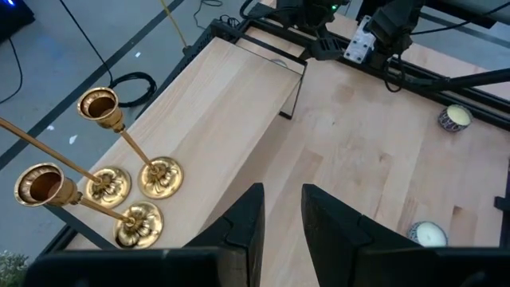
1. Sideways adjustment for the shiny brass candlestick at pixel (160, 175), in centimetres?
left 15.1
2. So how far away from us is the shiny brass candlestick at pixel (160, 175) in this picture, in centimetres? Number only.
37.3
